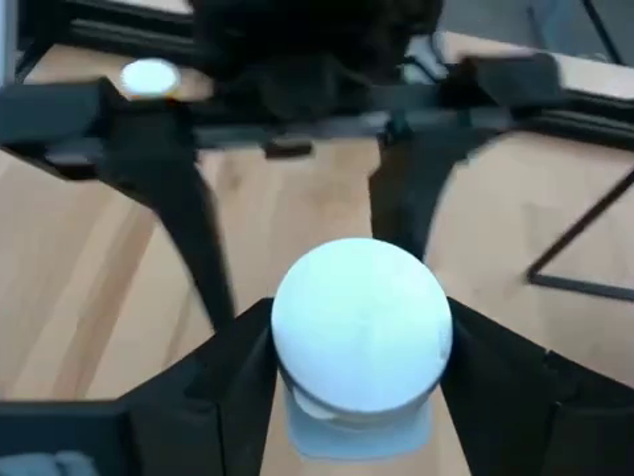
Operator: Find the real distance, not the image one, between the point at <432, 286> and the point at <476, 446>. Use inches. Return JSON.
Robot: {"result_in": 1.3}
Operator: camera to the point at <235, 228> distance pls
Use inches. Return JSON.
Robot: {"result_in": 14.1}
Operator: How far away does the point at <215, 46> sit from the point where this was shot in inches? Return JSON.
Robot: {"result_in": 5.3}
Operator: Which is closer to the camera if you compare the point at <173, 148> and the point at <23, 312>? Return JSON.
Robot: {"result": "point at <173, 148>"}
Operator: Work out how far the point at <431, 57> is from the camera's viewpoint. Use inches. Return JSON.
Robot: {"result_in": 18.6}
